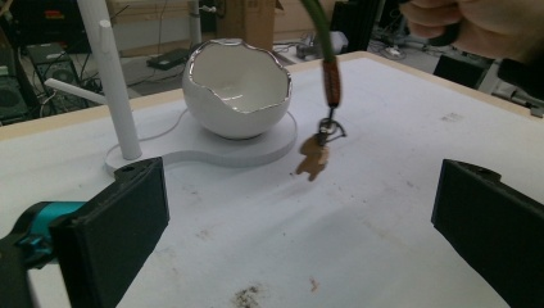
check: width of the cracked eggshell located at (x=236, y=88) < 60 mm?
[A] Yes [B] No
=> B
